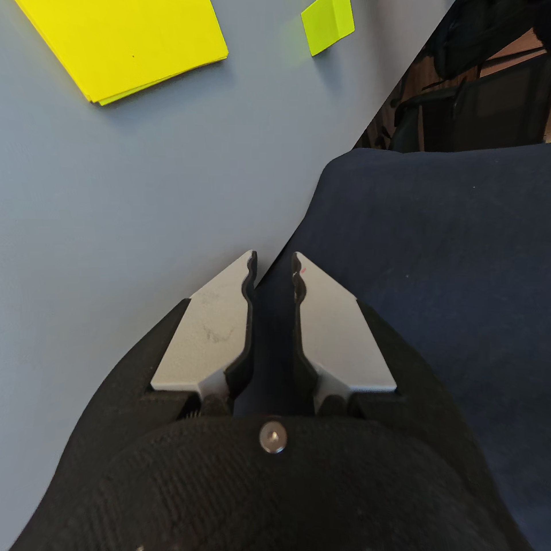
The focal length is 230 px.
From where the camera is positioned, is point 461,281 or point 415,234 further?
point 415,234

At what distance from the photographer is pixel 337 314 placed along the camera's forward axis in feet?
0.284

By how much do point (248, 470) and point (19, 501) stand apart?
12.5 centimetres

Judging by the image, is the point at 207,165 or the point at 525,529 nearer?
the point at 525,529

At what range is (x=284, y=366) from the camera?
0.528 feet

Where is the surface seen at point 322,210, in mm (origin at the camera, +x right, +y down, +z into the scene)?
(39, -54, 191)

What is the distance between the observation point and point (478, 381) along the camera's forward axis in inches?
3.44

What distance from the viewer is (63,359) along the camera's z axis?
10.0cm

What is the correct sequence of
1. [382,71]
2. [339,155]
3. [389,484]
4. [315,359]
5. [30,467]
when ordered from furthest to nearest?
[382,71]
[339,155]
[30,467]
[315,359]
[389,484]

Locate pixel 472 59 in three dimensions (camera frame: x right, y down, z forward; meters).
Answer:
(1.347, -1.475, 1.581)

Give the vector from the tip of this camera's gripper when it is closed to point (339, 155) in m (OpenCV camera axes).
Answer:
(0.064, -0.105, 0.078)

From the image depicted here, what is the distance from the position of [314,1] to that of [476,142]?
168.7cm

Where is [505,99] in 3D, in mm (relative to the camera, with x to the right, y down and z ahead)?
(1153, -881, 1157)

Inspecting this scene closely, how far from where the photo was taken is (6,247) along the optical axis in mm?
84

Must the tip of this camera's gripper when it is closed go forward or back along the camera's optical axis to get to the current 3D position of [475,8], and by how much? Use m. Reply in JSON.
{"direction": "forward", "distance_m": 1.234}

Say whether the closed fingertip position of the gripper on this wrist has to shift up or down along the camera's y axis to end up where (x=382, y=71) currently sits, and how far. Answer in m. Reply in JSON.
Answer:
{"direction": "up", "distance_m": 0.223}

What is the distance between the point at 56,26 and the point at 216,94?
70 millimetres

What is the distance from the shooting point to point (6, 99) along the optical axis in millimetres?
80

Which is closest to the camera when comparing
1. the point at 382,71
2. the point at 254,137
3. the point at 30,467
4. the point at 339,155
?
the point at 30,467

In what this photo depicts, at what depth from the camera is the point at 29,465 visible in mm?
96

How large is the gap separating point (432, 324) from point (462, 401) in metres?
0.031

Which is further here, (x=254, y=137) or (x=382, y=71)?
(x=382, y=71)

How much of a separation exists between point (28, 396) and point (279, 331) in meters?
0.129

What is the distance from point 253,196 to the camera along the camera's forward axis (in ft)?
0.530

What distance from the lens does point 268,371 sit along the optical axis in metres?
0.165

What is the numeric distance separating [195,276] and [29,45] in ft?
0.350

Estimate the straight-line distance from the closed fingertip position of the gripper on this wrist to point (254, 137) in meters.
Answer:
0.079
